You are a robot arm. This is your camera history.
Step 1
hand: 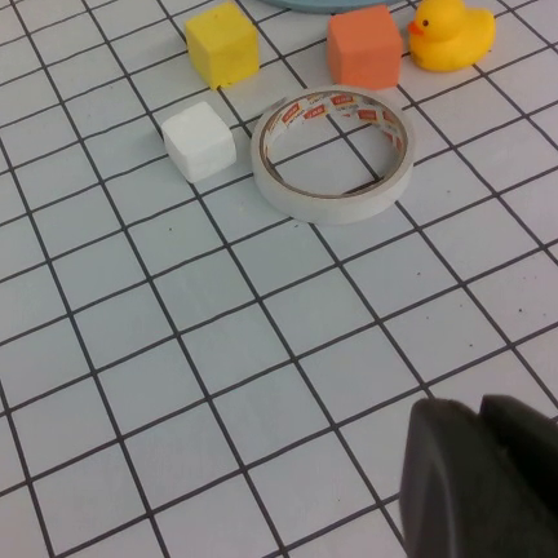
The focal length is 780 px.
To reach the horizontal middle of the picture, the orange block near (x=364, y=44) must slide left.
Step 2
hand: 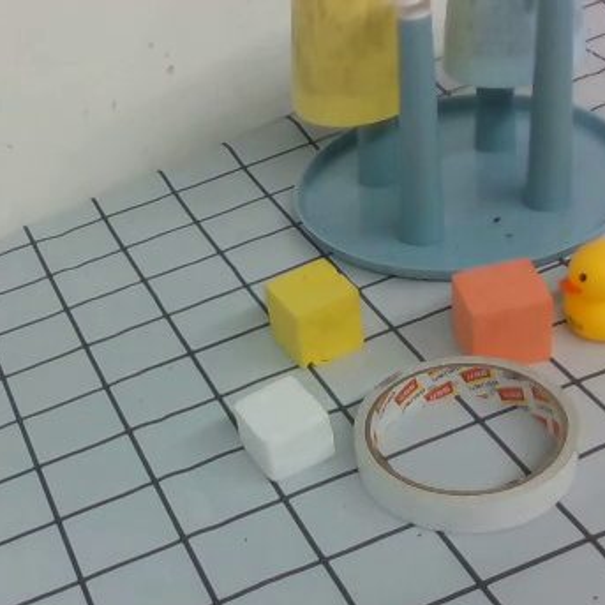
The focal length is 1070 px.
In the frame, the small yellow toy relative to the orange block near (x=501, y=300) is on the left.
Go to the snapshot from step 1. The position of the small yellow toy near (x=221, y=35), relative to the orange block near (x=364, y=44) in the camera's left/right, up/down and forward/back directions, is 0.084 metres to the left, 0.013 metres up and 0.026 metres forward.
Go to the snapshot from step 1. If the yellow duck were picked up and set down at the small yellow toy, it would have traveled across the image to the left.
